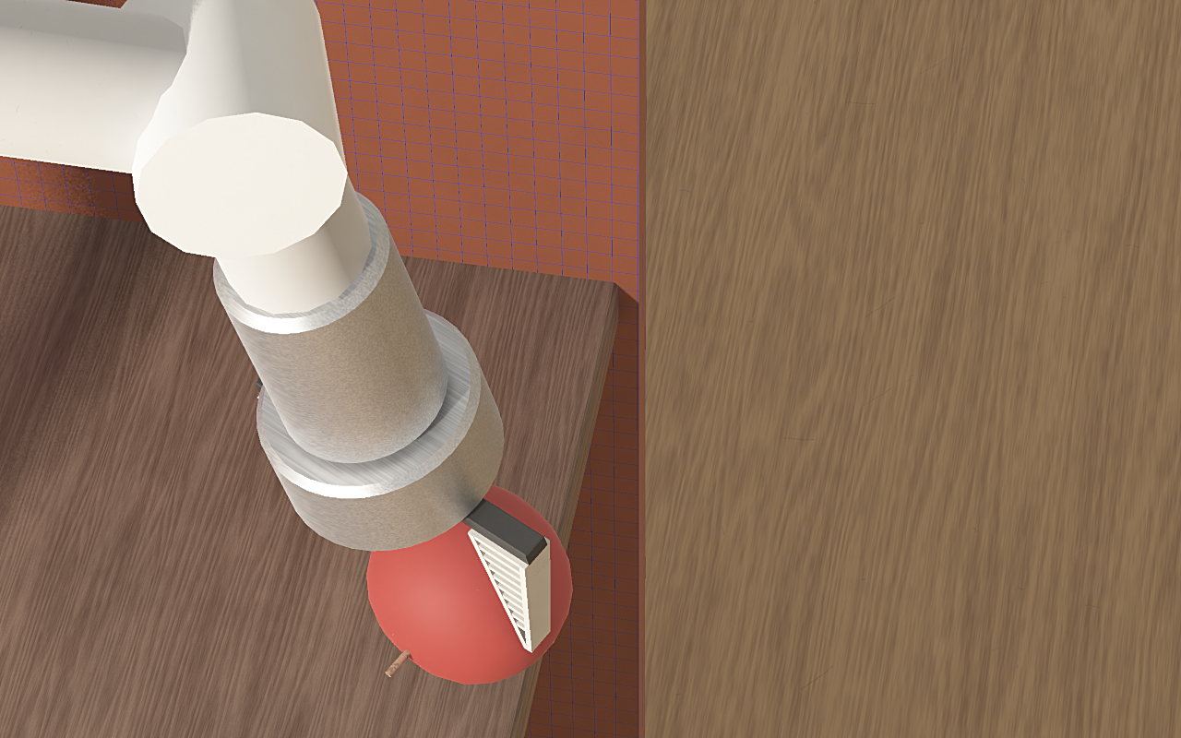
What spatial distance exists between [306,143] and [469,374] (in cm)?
16.1

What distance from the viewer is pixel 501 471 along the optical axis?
174.5 centimetres

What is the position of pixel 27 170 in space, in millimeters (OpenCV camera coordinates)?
(-273, -96, 1832)

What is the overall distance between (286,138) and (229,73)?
2.3 cm

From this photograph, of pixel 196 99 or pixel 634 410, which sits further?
pixel 634 410

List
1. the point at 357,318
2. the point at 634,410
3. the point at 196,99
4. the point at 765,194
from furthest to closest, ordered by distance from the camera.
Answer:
the point at 765,194
the point at 634,410
the point at 357,318
the point at 196,99

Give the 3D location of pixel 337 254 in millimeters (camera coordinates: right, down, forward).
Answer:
(-72, -32, 1068)

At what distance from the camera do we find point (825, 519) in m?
2.592

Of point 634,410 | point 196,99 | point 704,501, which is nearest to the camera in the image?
point 196,99

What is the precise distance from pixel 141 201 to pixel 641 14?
70.0cm

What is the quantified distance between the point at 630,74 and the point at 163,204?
71.1cm

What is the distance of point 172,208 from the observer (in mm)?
1016

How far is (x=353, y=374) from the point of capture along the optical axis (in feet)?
3.609

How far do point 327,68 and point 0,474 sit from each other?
2.456 feet

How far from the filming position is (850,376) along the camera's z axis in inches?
105.26

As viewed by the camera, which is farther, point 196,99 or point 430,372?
point 430,372

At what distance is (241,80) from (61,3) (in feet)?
0.179

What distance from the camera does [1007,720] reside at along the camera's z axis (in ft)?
8.148

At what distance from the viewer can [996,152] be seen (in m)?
2.811

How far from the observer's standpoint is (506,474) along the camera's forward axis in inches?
68.67

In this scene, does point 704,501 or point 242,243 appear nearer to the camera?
point 242,243

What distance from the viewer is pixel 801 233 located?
9.059 ft

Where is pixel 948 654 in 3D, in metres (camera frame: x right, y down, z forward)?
(0.238, 0.190, 2.518)
